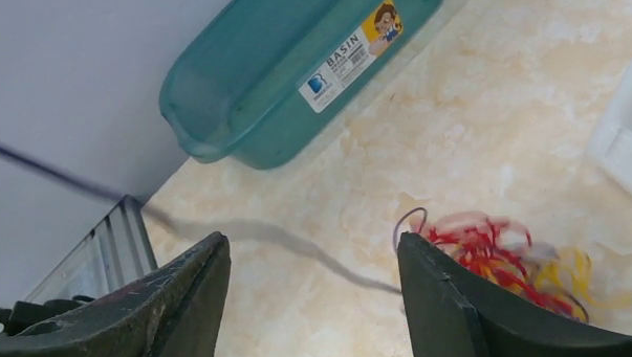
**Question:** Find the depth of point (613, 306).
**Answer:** Roughly 26 cm from the viewpoint.

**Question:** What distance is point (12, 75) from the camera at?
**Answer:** Depth: 53 cm.

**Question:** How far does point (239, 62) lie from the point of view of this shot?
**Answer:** 61 cm.

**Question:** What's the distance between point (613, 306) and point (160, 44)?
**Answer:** Around 55 cm, point to point.

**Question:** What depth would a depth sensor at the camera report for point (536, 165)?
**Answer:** Somewhere near 33 cm.

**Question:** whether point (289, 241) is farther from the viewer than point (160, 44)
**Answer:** No

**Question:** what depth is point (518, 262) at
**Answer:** 30 cm from the camera.

